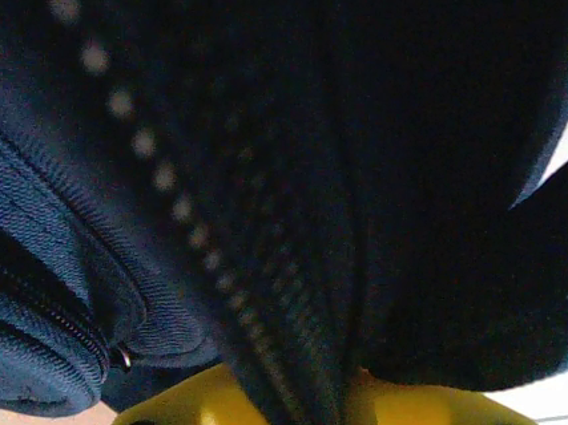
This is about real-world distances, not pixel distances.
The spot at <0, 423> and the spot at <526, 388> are 747 mm apart.
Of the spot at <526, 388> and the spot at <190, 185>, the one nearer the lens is the spot at <190, 185>.
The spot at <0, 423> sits 738 mm from the camera.
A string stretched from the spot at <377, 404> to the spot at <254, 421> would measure 17 mm.
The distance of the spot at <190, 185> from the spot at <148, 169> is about 4 mm.
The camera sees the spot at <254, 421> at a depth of 67 mm.
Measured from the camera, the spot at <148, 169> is 45 mm away.
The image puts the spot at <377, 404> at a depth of 71 mm.
